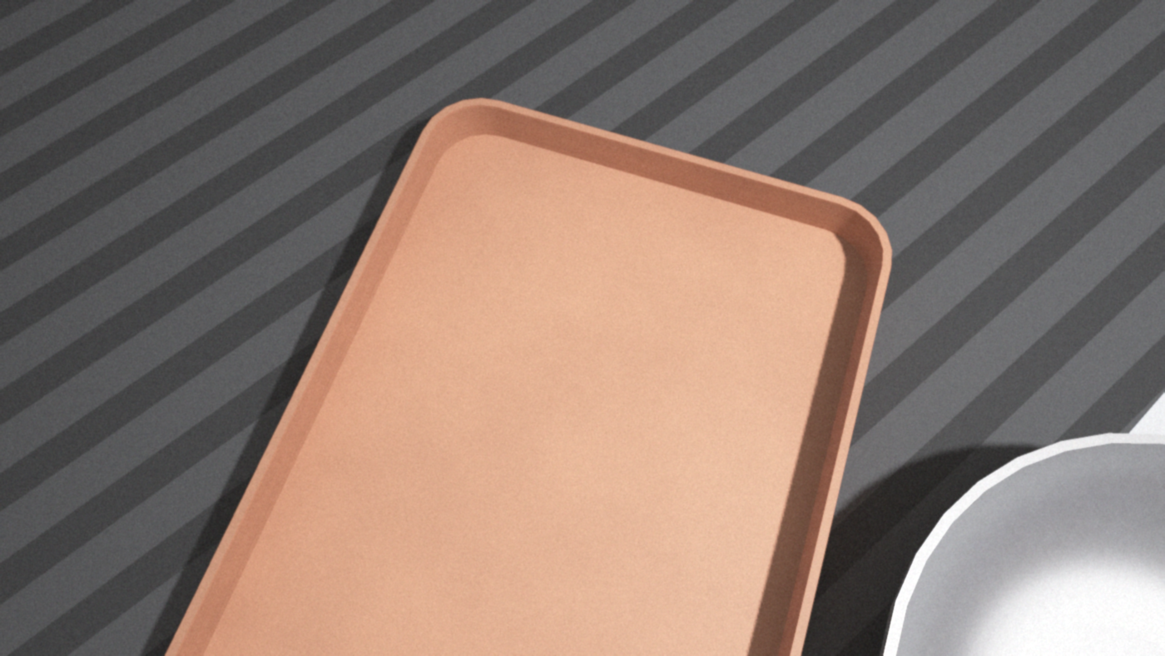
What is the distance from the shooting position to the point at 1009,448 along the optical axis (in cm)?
32.0

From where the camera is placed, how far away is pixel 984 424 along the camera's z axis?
0.324 metres

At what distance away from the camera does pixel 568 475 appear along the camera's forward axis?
0.314 m

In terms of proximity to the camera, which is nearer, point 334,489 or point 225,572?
point 225,572

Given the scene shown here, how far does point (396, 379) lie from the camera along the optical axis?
32.9 cm

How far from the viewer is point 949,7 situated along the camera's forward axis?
399mm

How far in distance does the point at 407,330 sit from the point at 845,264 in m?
0.172

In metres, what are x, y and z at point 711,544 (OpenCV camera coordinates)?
(0.044, 0.075, 0.305)

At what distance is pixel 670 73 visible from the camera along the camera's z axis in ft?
1.265

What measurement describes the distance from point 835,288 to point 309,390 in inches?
7.87

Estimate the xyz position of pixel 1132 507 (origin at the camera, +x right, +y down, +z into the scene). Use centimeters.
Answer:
(18.1, 5.9, 29.1)

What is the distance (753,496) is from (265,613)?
172mm

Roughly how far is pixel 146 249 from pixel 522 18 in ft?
0.617

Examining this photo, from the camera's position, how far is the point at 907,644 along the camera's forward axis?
0.271 m

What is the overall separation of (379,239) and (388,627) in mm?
138

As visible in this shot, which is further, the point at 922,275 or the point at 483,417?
the point at 922,275

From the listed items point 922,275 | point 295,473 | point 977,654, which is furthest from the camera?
point 922,275

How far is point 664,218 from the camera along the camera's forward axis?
354 mm

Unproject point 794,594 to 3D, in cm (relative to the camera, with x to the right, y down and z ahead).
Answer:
(7.1, 8.9, 29.5)

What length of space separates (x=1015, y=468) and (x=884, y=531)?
0.187 feet

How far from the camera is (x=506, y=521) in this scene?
30.8cm

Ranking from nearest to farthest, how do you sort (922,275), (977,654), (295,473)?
(977,654) → (295,473) → (922,275)
